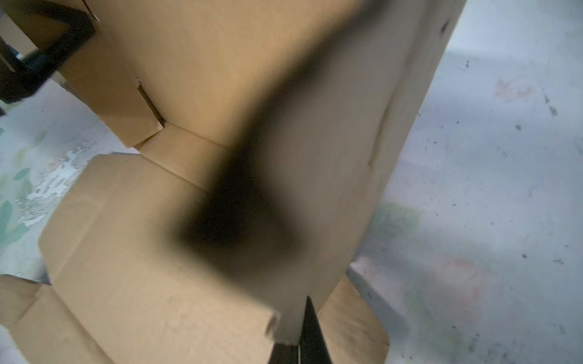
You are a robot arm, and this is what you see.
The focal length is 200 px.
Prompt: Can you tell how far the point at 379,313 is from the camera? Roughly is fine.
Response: 16cm.

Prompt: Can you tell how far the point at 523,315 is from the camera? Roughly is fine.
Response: 15cm.

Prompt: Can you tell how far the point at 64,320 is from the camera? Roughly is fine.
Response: 20cm.

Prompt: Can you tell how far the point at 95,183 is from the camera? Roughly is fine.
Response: 25cm.

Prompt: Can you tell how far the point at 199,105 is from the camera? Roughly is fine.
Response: 20cm.

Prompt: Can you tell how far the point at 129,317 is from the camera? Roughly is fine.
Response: 19cm.

